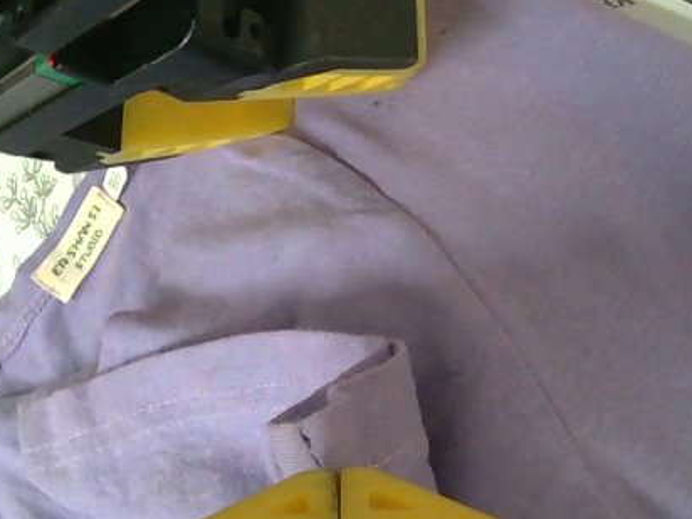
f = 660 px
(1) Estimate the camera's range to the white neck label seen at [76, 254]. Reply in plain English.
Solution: The estimated depth of the white neck label seen at [76, 254] from the camera is 23.2 centimetres.
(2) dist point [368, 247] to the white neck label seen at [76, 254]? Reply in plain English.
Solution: Straight-line distance, point [368, 247] to the white neck label seen at [76, 254]: 11.9 centimetres.
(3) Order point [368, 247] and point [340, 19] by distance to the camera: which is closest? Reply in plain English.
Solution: Comparing point [368, 247] and point [340, 19], the smaller distance from the camera belongs to point [340, 19].
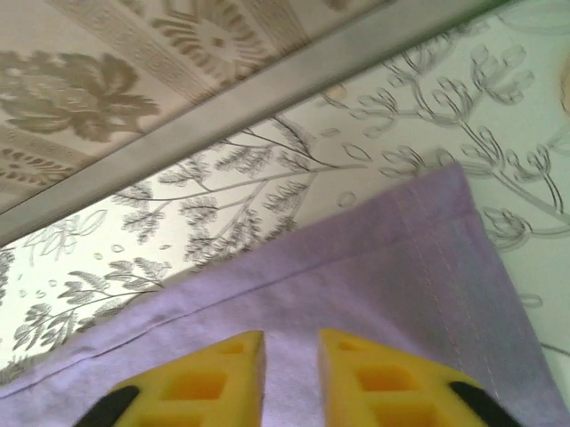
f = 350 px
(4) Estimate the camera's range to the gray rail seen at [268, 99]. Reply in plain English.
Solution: The estimated depth of the gray rail seen at [268, 99] from the camera is 14.8 centimetres.
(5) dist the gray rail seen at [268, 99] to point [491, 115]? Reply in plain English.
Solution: Straight-line distance, the gray rail seen at [268, 99] to point [491, 115]: 8.4 centimetres.
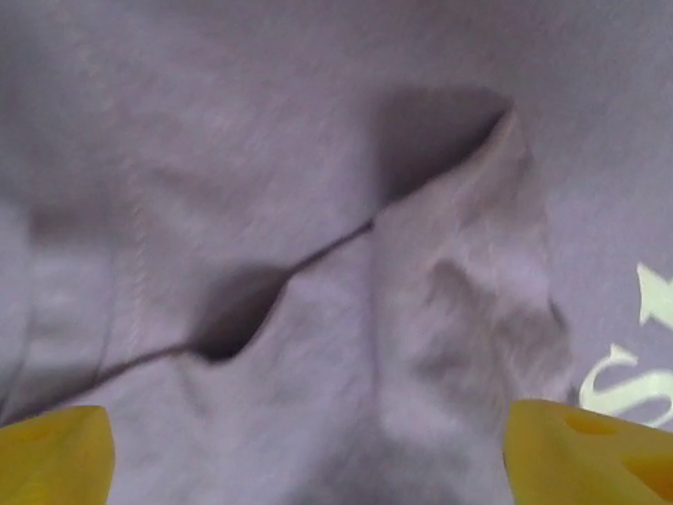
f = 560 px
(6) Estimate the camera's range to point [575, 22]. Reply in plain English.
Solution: The estimated depth of point [575, 22] from the camera is 11.3 centimetres.
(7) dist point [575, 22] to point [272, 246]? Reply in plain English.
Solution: Straight-line distance, point [575, 22] to point [272, 246]: 7.8 centimetres.
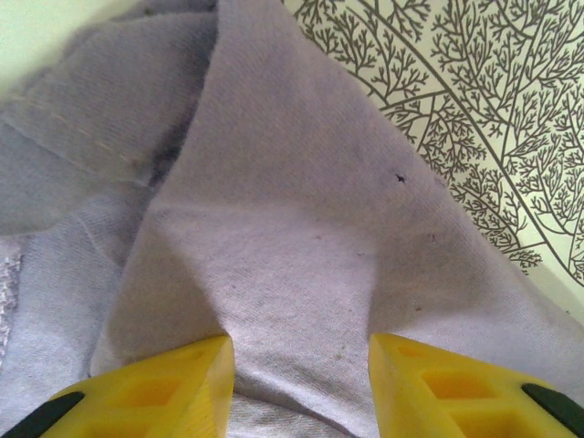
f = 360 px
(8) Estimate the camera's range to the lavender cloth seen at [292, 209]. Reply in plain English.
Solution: The estimated depth of the lavender cloth seen at [292, 209] from the camera is 7.4 centimetres.
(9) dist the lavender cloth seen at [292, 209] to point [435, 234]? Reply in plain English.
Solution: Straight-line distance, the lavender cloth seen at [292, 209] to point [435, 234]: 3.5 centimetres.
